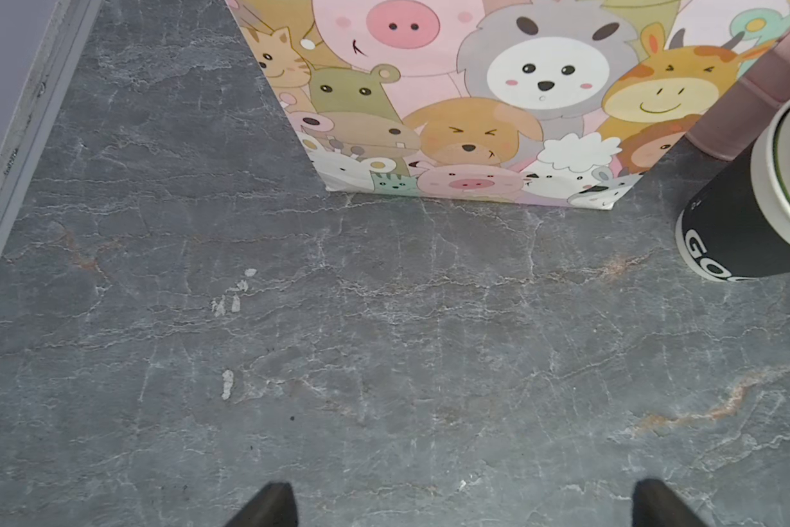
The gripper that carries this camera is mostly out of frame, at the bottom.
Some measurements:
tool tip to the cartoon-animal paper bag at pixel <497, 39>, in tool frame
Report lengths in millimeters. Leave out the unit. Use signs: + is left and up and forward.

[-18, +85, +125]

